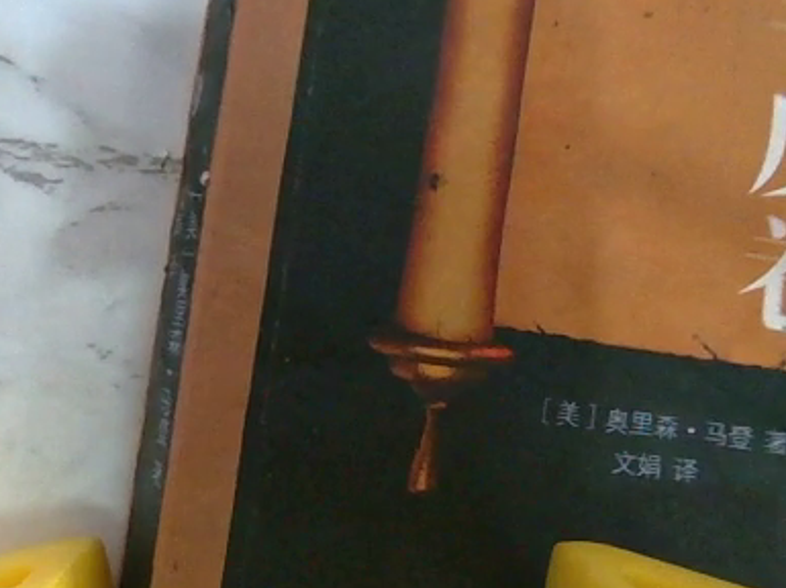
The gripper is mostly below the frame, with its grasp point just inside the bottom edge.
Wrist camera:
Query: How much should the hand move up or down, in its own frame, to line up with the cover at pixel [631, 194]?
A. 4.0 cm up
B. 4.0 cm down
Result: A
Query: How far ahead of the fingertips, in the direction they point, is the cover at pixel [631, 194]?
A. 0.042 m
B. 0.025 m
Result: B
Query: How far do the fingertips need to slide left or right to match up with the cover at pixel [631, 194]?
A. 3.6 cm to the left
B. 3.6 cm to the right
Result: B
